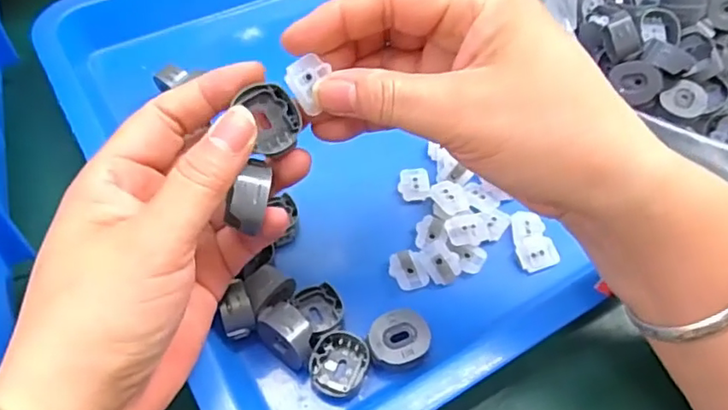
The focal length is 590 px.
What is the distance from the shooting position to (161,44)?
417 millimetres

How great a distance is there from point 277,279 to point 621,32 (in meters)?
0.24

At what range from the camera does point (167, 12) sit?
411mm

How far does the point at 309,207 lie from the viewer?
1.094 ft

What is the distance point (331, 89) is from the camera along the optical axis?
0.23 metres

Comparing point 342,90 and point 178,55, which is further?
point 178,55

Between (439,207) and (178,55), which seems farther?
(178,55)

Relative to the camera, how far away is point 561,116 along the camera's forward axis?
19.9cm

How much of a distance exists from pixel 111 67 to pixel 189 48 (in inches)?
2.24

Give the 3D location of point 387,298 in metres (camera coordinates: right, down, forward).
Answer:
(0.012, 0.048, 0.302)

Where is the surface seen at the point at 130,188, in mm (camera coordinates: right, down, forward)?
(-88, -6, 221)

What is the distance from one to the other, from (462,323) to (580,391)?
0.07 meters

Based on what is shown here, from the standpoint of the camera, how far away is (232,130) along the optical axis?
21.8 cm

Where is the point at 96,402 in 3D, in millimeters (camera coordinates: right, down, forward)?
(-86, 64, 189)

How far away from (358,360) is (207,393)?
0.235 ft

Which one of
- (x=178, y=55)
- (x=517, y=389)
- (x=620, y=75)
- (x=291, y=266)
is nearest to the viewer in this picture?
(x=517, y=389)

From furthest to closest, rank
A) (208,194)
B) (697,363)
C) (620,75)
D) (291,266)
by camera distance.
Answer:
(620,75) → (291,266) → (697,363) → (208,194)

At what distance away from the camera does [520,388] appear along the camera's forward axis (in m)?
0.28

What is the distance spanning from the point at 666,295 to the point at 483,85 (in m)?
0.10

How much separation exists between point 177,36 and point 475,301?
0.929 ft

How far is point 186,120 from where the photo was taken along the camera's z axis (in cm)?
23.7

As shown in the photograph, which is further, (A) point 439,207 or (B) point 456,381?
(A) point 439,207

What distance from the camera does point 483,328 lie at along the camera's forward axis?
282mm
